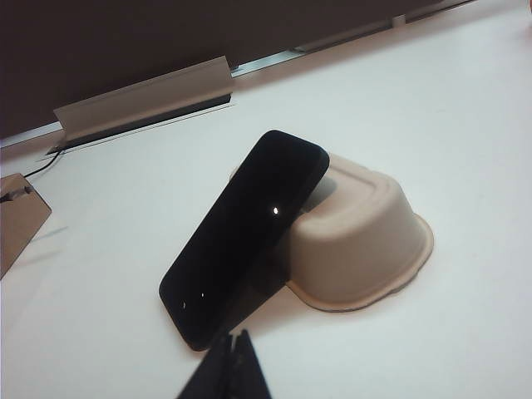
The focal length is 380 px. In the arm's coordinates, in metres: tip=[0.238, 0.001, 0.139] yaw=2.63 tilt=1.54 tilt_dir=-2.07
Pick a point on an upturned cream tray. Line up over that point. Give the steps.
Upturned cream tray: at (366, 233)
Spot straight below the gripper: below the picture
Error right in the picture ≈ 0.045 m
Error up in the picture ≈ 0.128 m
Picture right, in the arm's axes = (cos(yaw), sin(yaw)) = (cos(2.63), sin(2.63)) = (-0.872, 0.490)
Picture up, in the arm's axes = (-sin(yaw), cos(yaw)) = (-0.490, -0.872)
Move = error right * picture right + error up * picture up = 0.045 * (-0.872, 0.490) + 0.128 * (-0.490, -0.872) = (-0.102, -0.090) m
Target = tip + move = (0.238, 0.001) + (-0.102, -0.090) = (0.136, -0.089) m
Length of the move = sqrt((-0.102)^2 + (-0.090)^2) = 0.136 m
Already lined up (within 0.02 m)? 0.136 >= 0.02, so no
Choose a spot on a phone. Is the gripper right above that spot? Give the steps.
Phone: at (246, 233)
Spot straight below the gripper: below the picture
Error right in the picture ≈ -0.032 m
Error up in the picture ≈ 0.144 m
Picture right, in the arm's axes = (cos(yaw), sin(yaw)) = (cos(2.63), sin(2.63)) = (-0.872, 0.490)
Picture up, in the arm's axes = (-sin(yaw), cos(yaw)) = (-0.490, -0.872)
Move = error right * picture right + error up * picture up = -0.032 * (-0.872, 0.490) + 0.144 * (-0.490, -0.872) = (-0.043, -0.141) m
Target = tip + move = (0.238, 0.001) + (-0.043, -0.141) = (0.195, -0.140) m
Length of the move = sqrt((-0.043)^2 + (-0.141)^2) = 0.147 m
Lined up (within 0.02 m)? 0.147 >= 0.02, so no
